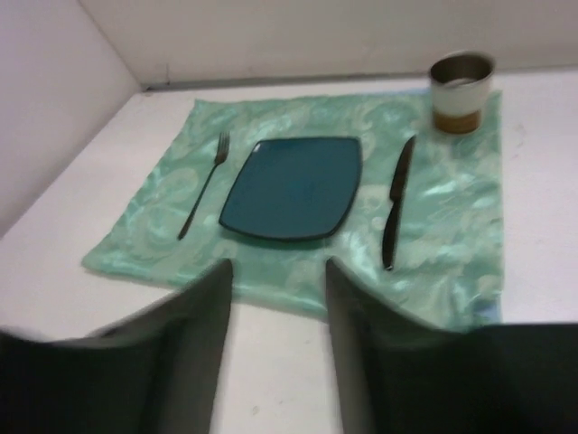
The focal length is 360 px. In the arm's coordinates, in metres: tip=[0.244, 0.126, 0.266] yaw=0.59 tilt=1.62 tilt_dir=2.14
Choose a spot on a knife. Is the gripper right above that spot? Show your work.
Knife: pixel (402, 169)
Where the gripper would land: (368, 414)
Offset right in the picture: about 0.090 m
Offset up in the picture: about 0.278 m
Picture right, in the arm's axes = (cos(yaw), sin(yaw)) = (cos(0.59), sin(0.59)) = (0.831, 0.556)
Picture up, in the arm's axes = (-sin(yaw), cos(yaw)) = (-0.556, 0.831)
Move = offset right * picture right + offset up * picture up = 0.090 * (0.831, 0.556) + 0.278 * (-0.556, 0.831) = (-0.080, 0.281) m
Goal = tip + move = (0.244, 0.126) + (-0.080, 0.281) = (0.164, 0.407) m
Distance to move = sqrt((-0.080)^2 + 0.281^2) = 0.292 m
Lined up (within 0.02 m)? 0.292 >= 0.02, so no
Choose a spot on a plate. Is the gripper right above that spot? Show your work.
Plate: pixel (292, 193)
Where the gripper would land: (368, 414)
Offset right in the picture: about -0.057 m
Offset up in the picture: about 0.267 m
Picture right, in the arm's axes = (cos(yaw), sin(yaw)) = (cos(0.59), sin(0.59)) = (0.831, 0.556)
Picture up, in the arm's axes = (-sin(yaw), cos(yaw)) = (-0.556, 0.831)
Move = offset right * picture right + offset up * picture up = -0.057 * (0.831, 0.556) + 0.267 * (-0.556, 0.831) = (-0.196, 0.190) m
Goal = tip + move = (0.244, 0.126) + (-0.196, 0.190) = (0.048, 0.316) m
Distance to move = sqrt((-0.196)^2 + 0.190^2) = 0.273 m
Lined up (within 0.02 m)? 0.273 >= 0.02, so no
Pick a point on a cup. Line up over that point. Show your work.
Cup: pixel (461, 77)
Where the gripper would land: (368, 414)
Offset right in the picture: about 0.190 m
Offset up in the picture: about 0.361 m
Picture right, in the arm's axes = (cos(yaw), sin(yaw)) = (cos(0.59), sin(0.59)) = (0.831, 0.556)
Picture up, in the arm's axes = (-sin(yaw), cos(yaw)) = (-0.556, 0.831)
Move = offset right * picture right + offset up * picture up = 0.190 * (0.831, 0.556) + 0.361 * (-0.556, 0.831) = (-0.043, 0.406) m
Goal = tip + move = (0.244, 0.126) + (-0.043, 0.406) = (0.201, 0.532) m
Distance to move = sqrt((-0.043)^2 + 0.406^2) = 0.408 m
Lined up before moving (within 0.02 m)? 0.408 >= 0.02, so no
